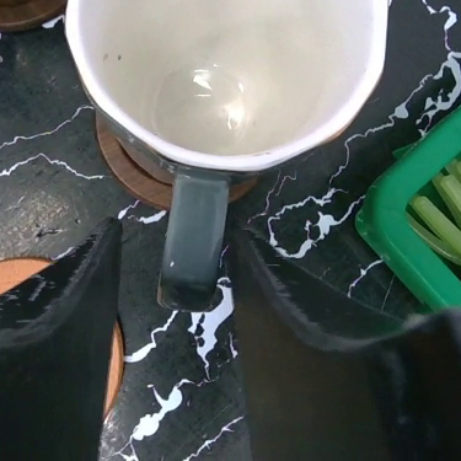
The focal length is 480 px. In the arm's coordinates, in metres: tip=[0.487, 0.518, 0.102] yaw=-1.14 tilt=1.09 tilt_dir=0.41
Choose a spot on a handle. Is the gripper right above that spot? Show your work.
Handle: at (199, 199)
Where the gripper would land: (176, 233)
Offset right in the picture ≈ 0.006 m
Offset up in the picture ≈ 0.007 m
Picture right, in the arm's axes = (cos(yaw), sin(yaw)) = (cos(-1.14), sin(-1.14)) = (0.418, -0.909)
Picture up, in the arm's axes = (-sin(yaw), cos(yaw)) = (0.909, 0.418)
Move = offset right · picture right + offset up · picture up = 0.006 · (0.418, -0.909) + 0.007 · (0.909, 0.418) = (0.009, -0.003) m
Goal = tip + move = (0.487, 0.518) + (0.009, -0.003) = (0.496, 0.515) m
Length of the move = √(0.009² + (-0.003)²) = 0.009 m
Lined up (within 0.02 m)? 0.009 < 0.02, so yes
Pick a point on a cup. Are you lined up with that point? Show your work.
Cup: at (228, 11)
Where the gripper would land: (176, 233)
Offset right in the picture ≈ 0.017 m
Offset up in the picture ≈ 0.068 m
Picture right, in the arm's axes = (cos(yaw), sin(yaw)) = (cos(-1.14), sin(-1.14)) = (0.418, -0.909)
Picture up, in the arm's axes = (-sin(yaw), cos(yaw)) = (0.909, 0.418)
Move = offset right · picture right + offset up · picture up = 0.017 · (0.418, -0.909) + 0.068 · (0.909, 0.418) = (0.069, 0.013) m
Goal = tip + move = (0.487, 0.518) + (0.069, 0.013) = (0.556, 0.531) m
Length of the move = √(0.069² + 0.013²) = 0.070 m
Lined up (within 0.02 m)? 0.070 ≥ 0.02, so no
